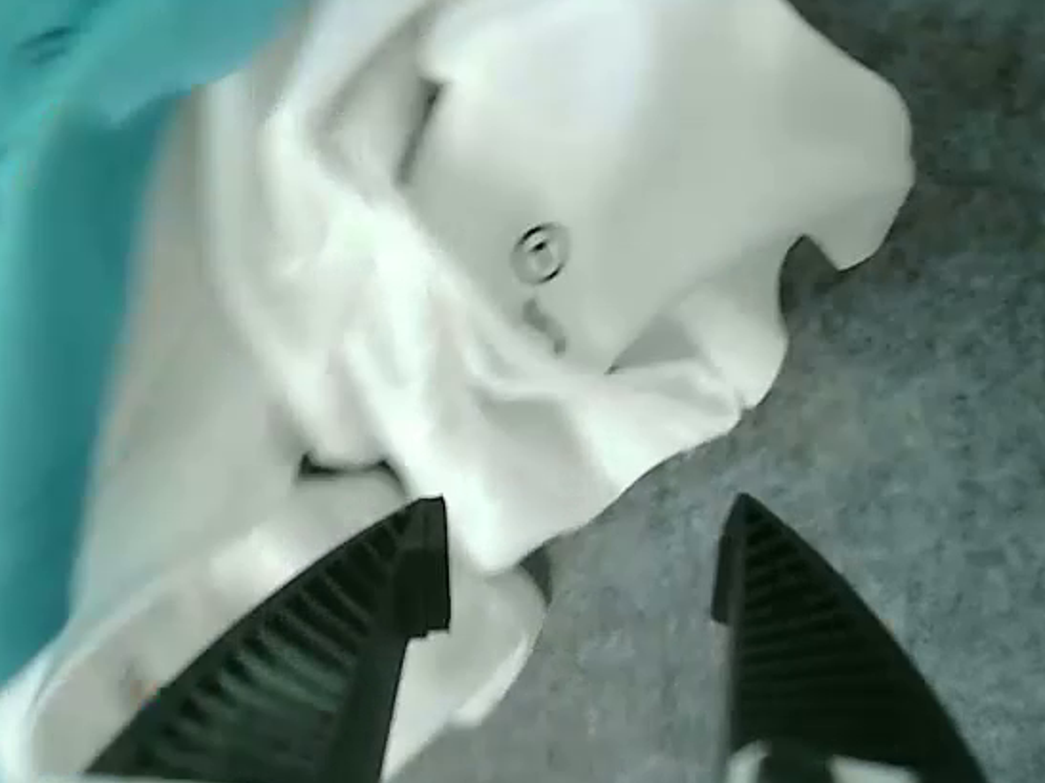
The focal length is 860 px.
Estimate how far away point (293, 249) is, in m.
0.145
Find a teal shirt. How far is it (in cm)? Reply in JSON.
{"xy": [20, 201], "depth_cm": 11.0}
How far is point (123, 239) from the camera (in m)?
0.125
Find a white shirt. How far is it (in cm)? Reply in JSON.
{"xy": [652, 126], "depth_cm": 14.3}
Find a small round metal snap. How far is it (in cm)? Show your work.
Position in the image: (539, 254)
Edge pixels: (540, 226), (540, 283)
Apparent size = 283 − 226 = 57 px
True size ≈ 1.1 cm
Depth = focal length × true size ÷ apparent size = 860 × 1.1 ÷ 57 = 16.6 cm
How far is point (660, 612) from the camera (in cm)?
20.5
